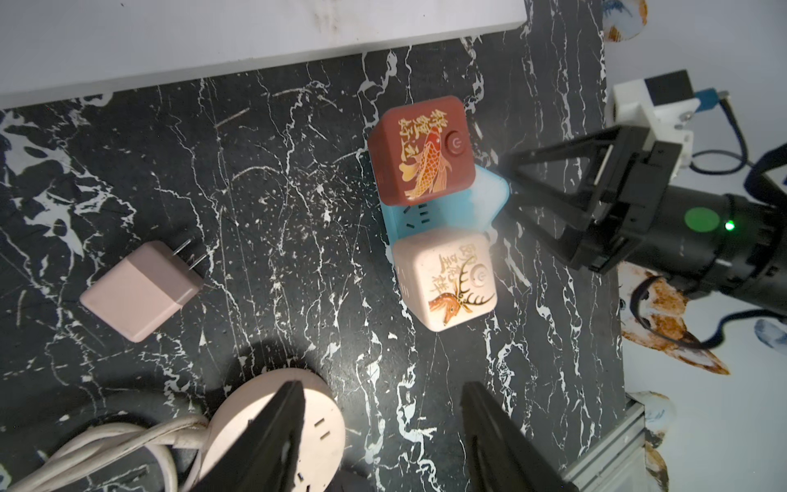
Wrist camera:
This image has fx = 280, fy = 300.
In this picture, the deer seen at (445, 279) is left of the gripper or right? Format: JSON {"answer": "right"}
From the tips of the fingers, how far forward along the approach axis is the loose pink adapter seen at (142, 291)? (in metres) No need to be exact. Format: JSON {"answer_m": 0.07}
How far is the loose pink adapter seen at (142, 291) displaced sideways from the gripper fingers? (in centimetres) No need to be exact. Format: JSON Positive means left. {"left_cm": 14}
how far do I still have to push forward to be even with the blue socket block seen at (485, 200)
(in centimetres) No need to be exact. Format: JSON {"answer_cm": 16}
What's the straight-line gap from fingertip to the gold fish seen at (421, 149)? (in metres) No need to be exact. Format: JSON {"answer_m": 0.13}
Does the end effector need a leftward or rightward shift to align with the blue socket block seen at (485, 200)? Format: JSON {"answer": "right"}
